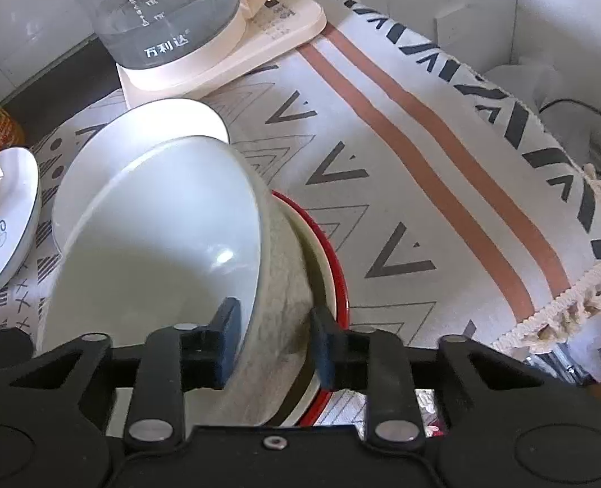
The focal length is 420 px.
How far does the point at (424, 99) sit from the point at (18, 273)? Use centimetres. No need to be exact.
40 centimetres
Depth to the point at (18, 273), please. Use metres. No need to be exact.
I'd estimate 0.34 metres.
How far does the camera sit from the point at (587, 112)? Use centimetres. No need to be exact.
I'd estimate 75 centimetres.
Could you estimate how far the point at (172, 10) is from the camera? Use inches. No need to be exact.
Looks like 12 inches.
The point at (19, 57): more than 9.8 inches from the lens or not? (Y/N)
Y
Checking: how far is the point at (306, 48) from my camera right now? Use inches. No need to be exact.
Approximately 15 inches.
